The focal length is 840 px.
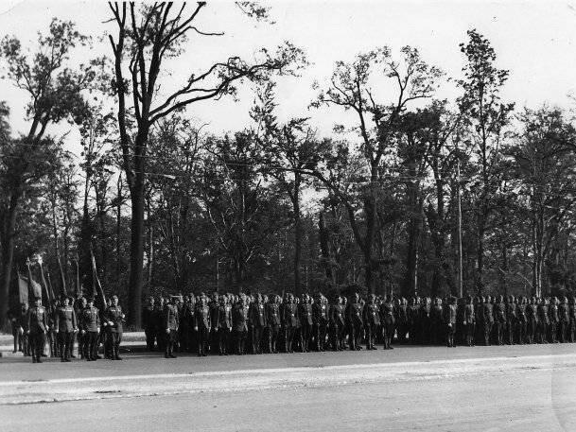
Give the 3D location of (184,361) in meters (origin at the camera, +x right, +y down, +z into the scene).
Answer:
(-2.23, 3.16, 18.27)

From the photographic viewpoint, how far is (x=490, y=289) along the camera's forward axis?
49.7 m

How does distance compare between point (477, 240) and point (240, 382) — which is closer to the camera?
point (240, 382)

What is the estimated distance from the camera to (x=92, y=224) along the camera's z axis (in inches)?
1729

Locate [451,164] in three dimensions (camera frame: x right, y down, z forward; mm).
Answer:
(7545, -2400, 38301)

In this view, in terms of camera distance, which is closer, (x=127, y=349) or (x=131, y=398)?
(x=131, y=398)

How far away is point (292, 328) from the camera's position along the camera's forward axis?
72.2 ft

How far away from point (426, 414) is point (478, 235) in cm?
3128

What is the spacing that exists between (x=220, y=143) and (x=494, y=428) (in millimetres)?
33104

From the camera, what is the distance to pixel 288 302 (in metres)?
21.9

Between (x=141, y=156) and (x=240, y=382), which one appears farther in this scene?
(x=141, y=156)

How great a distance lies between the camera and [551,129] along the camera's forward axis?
129ft

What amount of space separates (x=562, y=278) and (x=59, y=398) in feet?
99.4

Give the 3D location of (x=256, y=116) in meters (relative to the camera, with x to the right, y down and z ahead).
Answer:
(-1.45, -4.63, 39.13)

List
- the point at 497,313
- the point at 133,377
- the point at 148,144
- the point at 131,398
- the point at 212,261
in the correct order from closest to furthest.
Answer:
the point at 131,398 < the point at 133,377 < the point at 497,313 < the point at 148,144 < the point at 212,261

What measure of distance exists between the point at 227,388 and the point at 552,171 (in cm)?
3027

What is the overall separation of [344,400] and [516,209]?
2842 centimetres

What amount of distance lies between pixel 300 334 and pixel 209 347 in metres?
2.45

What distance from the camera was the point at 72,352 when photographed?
1895 centimetres

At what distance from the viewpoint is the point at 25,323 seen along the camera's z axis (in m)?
19.5

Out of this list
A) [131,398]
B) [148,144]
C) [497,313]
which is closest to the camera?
[131,398]

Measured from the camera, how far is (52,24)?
116 feet

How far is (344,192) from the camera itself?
4004 cm
